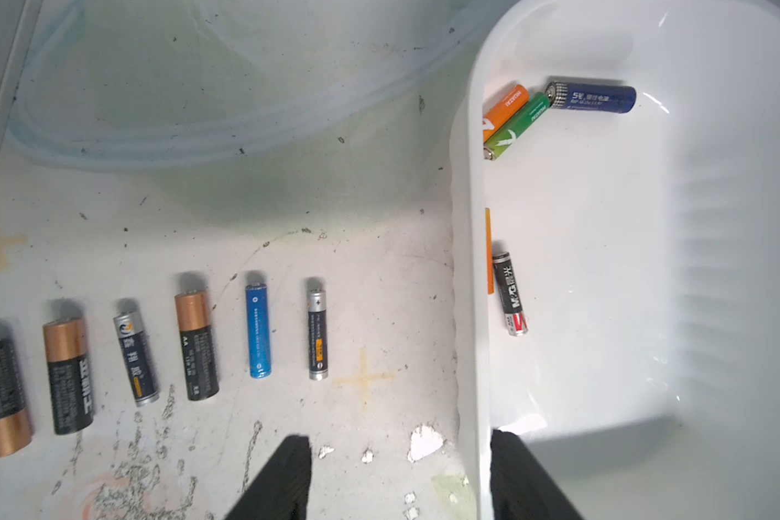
What's the vertical misalignment between the gripper heading and the orange battery near (x=516, y=98), seen in the wrist cam? Use centimetres. Answer in JSON. Positive means up. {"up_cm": 5.3}
Compute the lateral displacement of the adjacent Duracell near (x=64, y=332) from the center of the fingertips. Use centimetres. Answer in JSON. Use signs: + is left. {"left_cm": 15.5}
What is the remaining forward travel for the fingers to reach the dark blue battery near (x=255, y=291)? Use centimetres. Answer in JSON. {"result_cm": 8.5}
gripper pushed 30 centimeters where it points... still short of the orange battery near (x=516, y=98)? Answer in JSON. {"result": false}
